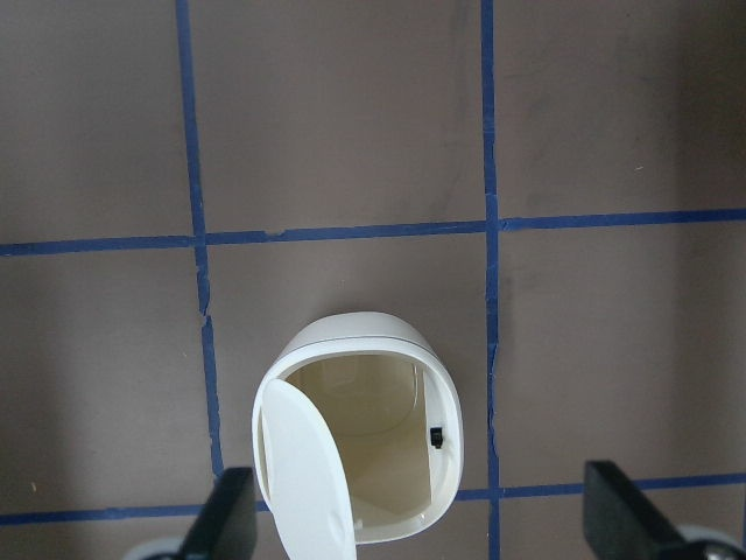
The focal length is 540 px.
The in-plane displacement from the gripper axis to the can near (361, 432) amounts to 1.0 inches left and 4.0 inches down.
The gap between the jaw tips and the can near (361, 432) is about 12.3 inches.
